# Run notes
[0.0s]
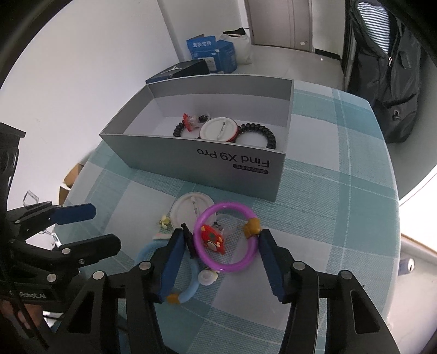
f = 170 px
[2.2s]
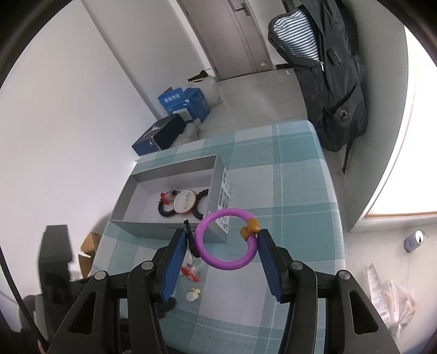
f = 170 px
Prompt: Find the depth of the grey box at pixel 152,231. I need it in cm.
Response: 21.6

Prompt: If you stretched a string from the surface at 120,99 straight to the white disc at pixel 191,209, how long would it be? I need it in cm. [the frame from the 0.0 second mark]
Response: 102.4

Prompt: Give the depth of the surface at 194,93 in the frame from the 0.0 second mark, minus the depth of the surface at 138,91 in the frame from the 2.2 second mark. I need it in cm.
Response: -90.3

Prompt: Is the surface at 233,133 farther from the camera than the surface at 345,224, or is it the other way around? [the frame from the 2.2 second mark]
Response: surface at 345,224

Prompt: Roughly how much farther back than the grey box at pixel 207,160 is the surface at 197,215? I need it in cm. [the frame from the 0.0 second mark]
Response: 2.7

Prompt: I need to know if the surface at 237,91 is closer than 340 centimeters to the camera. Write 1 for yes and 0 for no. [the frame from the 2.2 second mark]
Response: 1

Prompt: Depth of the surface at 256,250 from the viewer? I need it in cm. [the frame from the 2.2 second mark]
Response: 11.4

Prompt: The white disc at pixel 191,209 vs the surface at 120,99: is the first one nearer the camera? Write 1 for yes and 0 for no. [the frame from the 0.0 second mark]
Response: 1

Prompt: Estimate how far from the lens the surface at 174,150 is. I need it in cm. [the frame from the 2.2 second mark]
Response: 38.7

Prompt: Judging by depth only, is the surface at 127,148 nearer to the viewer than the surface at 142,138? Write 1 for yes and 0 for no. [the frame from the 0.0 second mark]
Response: 0

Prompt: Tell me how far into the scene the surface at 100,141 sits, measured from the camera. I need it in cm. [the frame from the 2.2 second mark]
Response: 84.1

